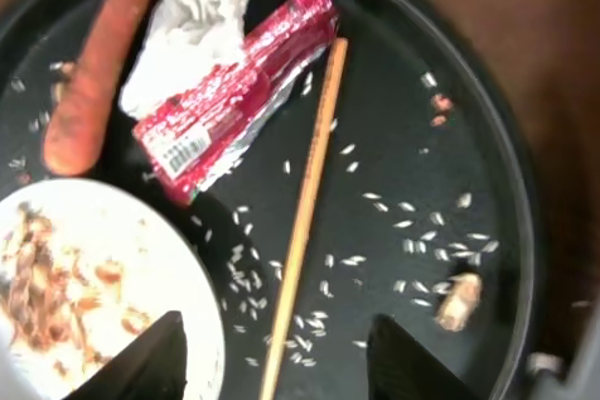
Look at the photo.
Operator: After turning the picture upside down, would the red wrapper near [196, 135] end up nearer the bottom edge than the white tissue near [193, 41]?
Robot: No
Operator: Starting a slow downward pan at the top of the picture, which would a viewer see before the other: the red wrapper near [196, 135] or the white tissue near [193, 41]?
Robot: The white tissue
